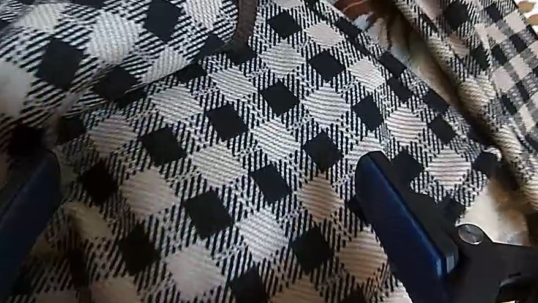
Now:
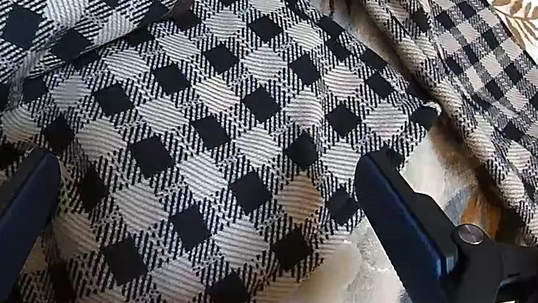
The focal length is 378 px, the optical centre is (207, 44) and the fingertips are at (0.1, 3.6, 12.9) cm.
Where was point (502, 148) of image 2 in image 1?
out of view
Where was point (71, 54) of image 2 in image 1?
[115, 93]
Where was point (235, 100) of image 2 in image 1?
[295, 146]
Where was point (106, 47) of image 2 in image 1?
[154, 84]
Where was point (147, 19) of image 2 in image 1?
[201, 54]
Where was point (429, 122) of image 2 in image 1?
[490, 169]
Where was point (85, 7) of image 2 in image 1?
[134, 41]
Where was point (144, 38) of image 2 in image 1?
[196, 74]
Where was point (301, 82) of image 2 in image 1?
[364, 127]
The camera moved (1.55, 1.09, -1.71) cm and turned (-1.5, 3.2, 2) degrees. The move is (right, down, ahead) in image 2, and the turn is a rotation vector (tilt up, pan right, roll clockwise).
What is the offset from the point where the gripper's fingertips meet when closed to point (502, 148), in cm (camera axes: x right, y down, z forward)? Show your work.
In image 1: out of view, so can't triangulate
Estimated depth ~ 14.0 cm
Right of the camera ~ 14.7 cm
Down from the camera ~ 5.2 cm
From the fingertips = (right, down, depth) - fingertips = (14.7, 5.2, 14.0) - (0.1, 3.6, 12.9) = (14.6, 1.6, 1.1) cm
Between the fingers? no
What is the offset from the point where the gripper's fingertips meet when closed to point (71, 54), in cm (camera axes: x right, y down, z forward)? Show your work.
In image 1: (115, 93)
Lens distortion: small
Without the rotation = (115, 93) rotated by (1.5, -3.2, -2) degrees = (94, 87)
Parallax in y = 87 - 54 = 33 px
Pixels from centre = 87 - 44 = 43 px
Depth = (focal length * move down - pixels from centre * move ahead) / parallax = (378 * 1.09 - 43 * (-1.71)) / 33 = (412.02 - (-73.53)) / 33 = 485.55 / 33 = 14.7 cm
Right of the camera ~ -5.6 cm
Down from the camera ~ 0.4 cm
From the fingertips = (right, down, depth) - fingertips = (-5.6, 0.4, 14.7) - (0.1, 3.6, 12.9) = (-5.7, -3.2, 1.8) cm
Between the fingers? no
